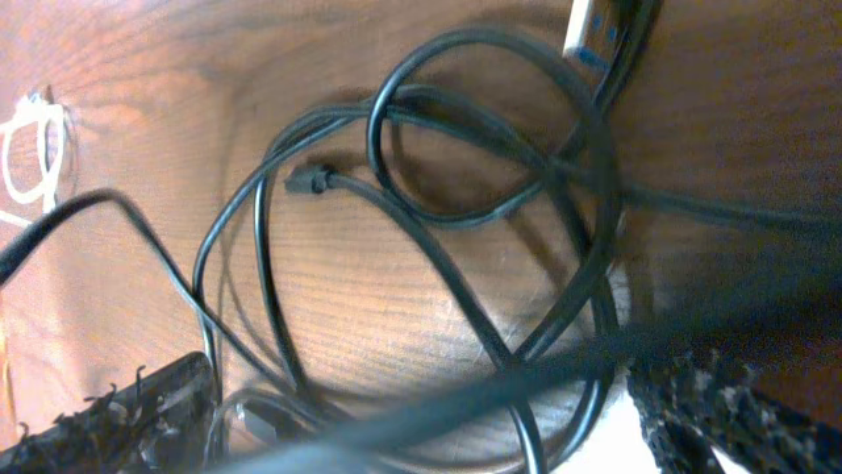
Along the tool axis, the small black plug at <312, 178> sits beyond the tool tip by 76 millimetres.
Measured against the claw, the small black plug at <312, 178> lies left.
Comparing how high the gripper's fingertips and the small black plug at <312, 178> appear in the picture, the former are lower.
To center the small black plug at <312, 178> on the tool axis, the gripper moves 38 millimetres left and 26 millimetres up.
